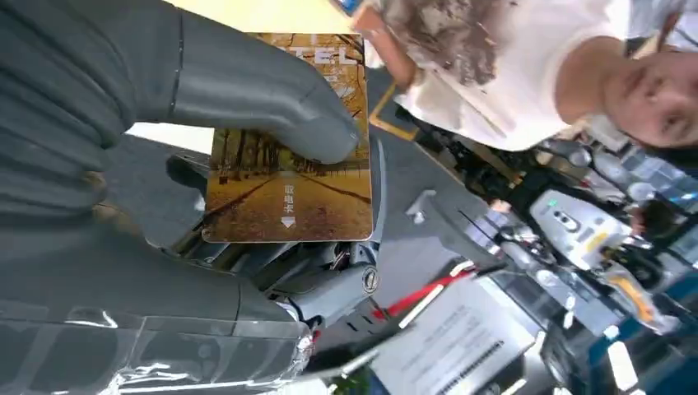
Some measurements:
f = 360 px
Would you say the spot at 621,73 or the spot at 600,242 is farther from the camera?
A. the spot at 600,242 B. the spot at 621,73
A. the spot at 600,242
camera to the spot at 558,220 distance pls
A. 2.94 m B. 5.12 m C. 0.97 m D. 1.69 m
D. 1.69 m
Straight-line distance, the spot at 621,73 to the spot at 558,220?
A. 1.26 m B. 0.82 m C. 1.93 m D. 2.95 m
A. 1.26 m
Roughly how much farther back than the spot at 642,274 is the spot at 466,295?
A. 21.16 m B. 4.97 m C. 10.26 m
B. 4.97 m
